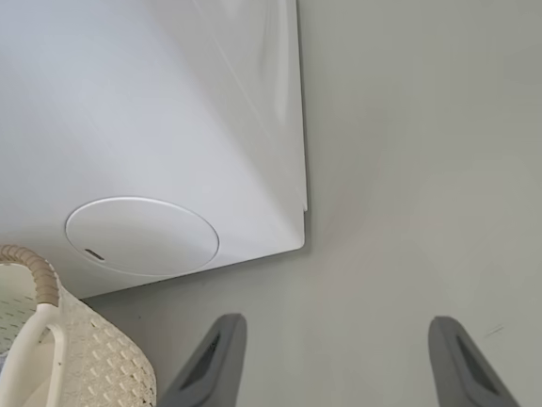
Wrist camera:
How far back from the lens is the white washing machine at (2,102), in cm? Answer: 24.5 cm
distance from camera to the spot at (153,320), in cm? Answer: 40.0 cm
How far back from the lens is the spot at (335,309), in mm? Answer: 338 mm
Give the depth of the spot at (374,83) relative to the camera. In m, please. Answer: 0.456 m
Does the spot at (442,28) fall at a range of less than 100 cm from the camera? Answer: yep
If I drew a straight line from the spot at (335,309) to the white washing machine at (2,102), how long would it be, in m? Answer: 0.240 m
